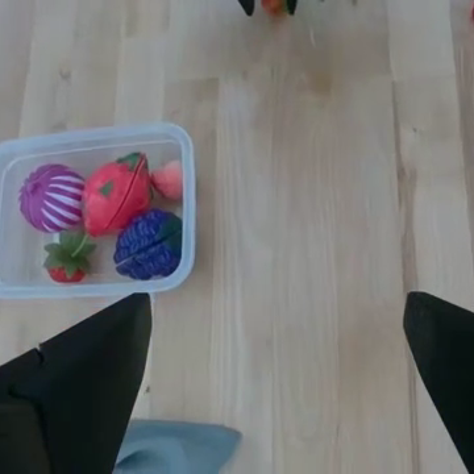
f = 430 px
If this photo were placed immediately to the left of another photo, would the magenta striped fruit at x=52, y=198 be closer to the join than to this photo's outer edge? Answer: no
From the viewpoint of someone looking back toward the camera, is the dark blue-purple fruit at x=148, y=244 on their left or right? Answer: right
Seen from the camera, is the motion left or right when the hand shifts sideways from where the dark blue-purple fruit at x=148, y=244 is to where the magenta striped fruit at x=52, y=198 is? Answer: left
